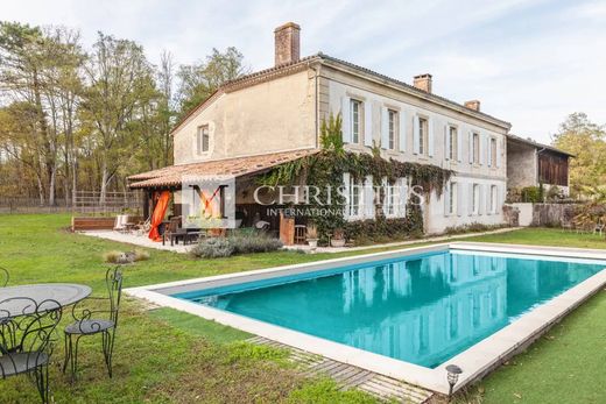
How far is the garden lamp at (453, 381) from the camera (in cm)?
319.9
